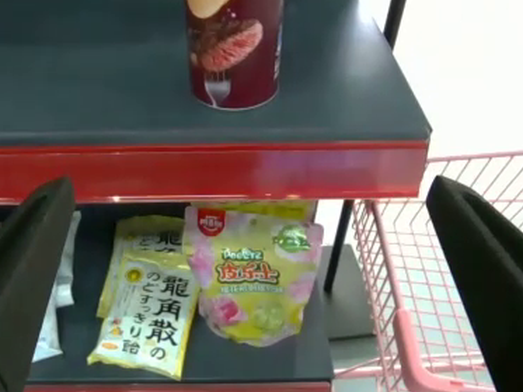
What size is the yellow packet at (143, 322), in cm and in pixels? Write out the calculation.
True size: about 17.8 cm
Edges: (134, 367), (158, 252)
Apparent size = sqrt((158 - 134)^2 + (367 - 252)^2) = 117 px
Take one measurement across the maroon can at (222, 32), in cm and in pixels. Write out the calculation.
True size: about 6.0 cm
Edges: (188, 32), (281, 32)
Apparent size = 281 - 188 = 93 px
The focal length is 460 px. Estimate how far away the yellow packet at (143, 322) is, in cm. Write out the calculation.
Distance from the camera = focal length * true size / apparent size = 460 * 17.8 / 117 = 70.0 cm
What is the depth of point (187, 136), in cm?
30.5
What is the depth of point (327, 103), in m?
0.324
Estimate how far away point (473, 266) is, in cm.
10.4
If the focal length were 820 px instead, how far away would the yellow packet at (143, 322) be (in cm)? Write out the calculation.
Distance from the camera = focal length * true size / apparent size = 820 * 17.8 / 117 = 124.8 cm
